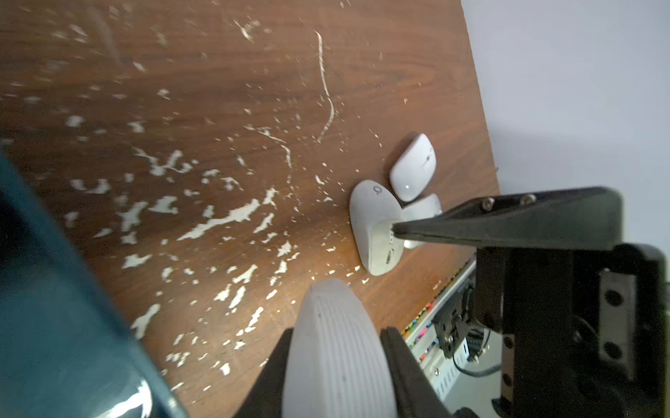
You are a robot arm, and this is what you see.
Of the surface at (x=516, y=36) and the mouse near (x=376, y=221), the shallower in depth is the mouse near (x=376, y=221).
The difference in camera distance, the surface at (x=394, y=158) minus the surface at (x=293, y=352), is 26.9 cm.
From where the picture was taken, the surface at (x=349, y=356) is about 6.4 cm away.
Measured from the camera, the surface at (x=97, y=18) is 16.3 cm away.
